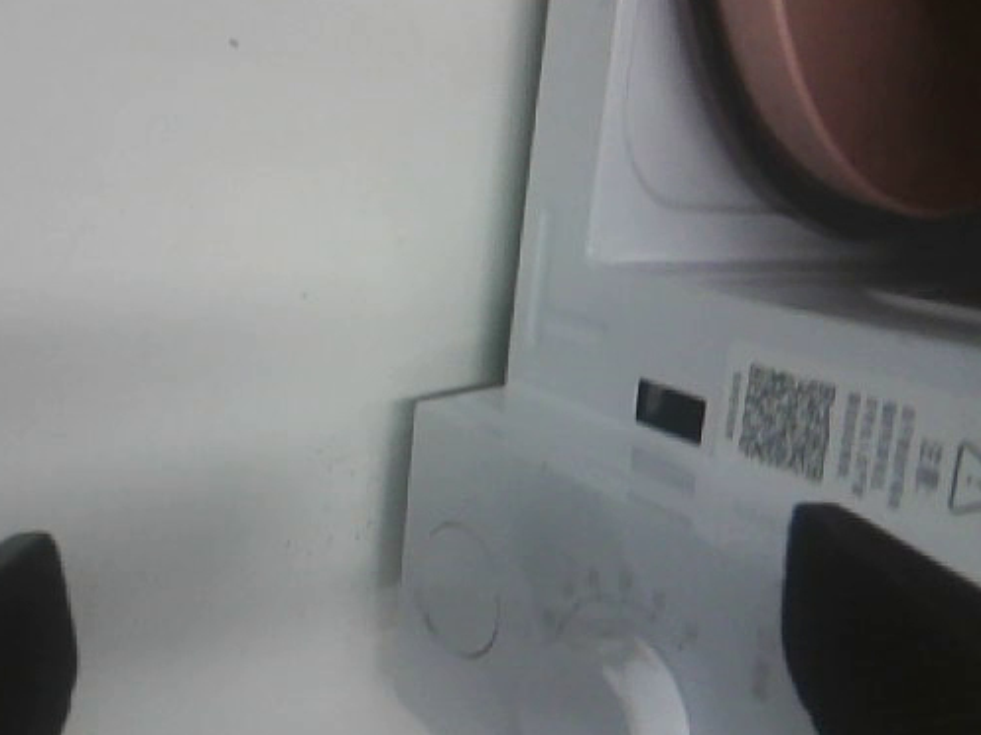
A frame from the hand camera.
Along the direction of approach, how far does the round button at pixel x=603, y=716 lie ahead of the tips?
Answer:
about 6.3 cm
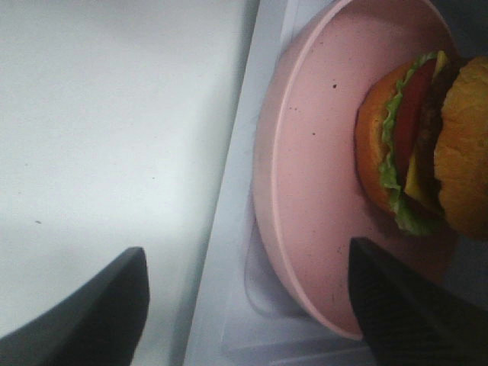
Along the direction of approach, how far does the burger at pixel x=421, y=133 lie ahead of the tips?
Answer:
about 10.7 cm
